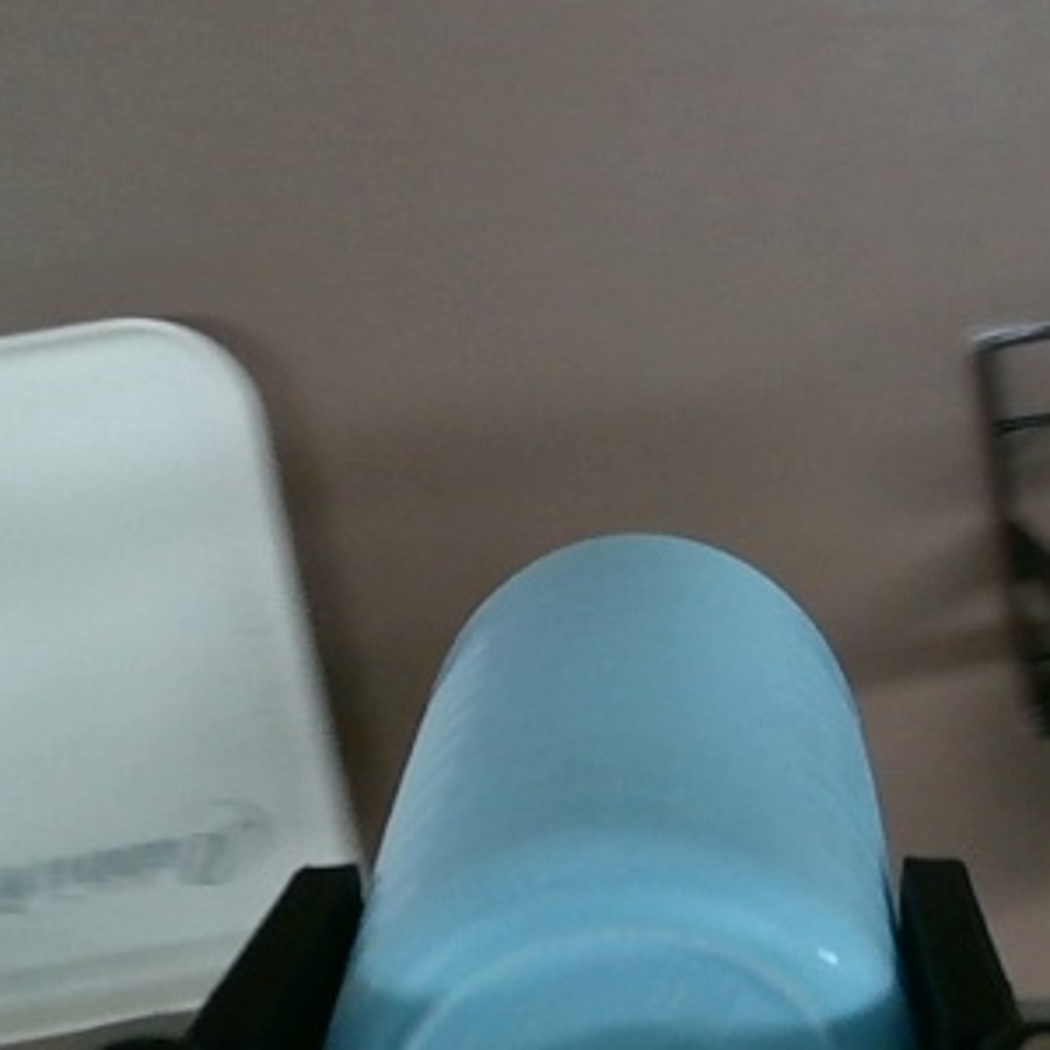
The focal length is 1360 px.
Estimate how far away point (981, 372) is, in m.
0.425
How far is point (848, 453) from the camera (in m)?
0.427
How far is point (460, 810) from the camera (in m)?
0.135
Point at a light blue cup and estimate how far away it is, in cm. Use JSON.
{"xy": [624, 1013], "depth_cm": 11.7}
